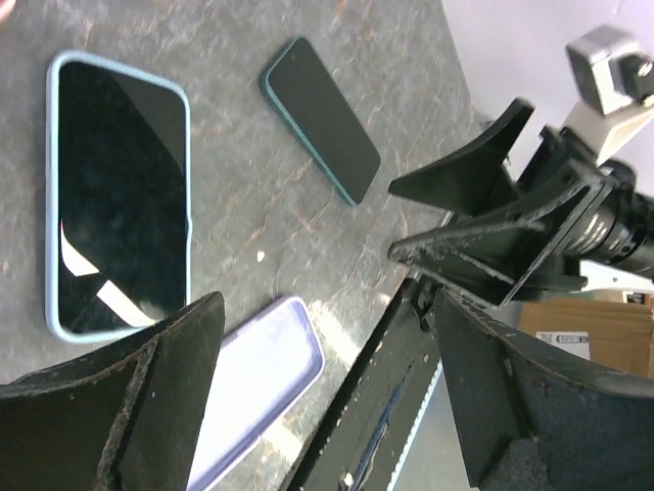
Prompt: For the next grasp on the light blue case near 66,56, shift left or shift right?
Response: Left

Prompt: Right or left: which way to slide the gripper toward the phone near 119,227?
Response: Left

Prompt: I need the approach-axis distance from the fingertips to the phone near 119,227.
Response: 6.8 centimetres

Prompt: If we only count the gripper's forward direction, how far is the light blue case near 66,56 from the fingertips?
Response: 12.4 centimetres

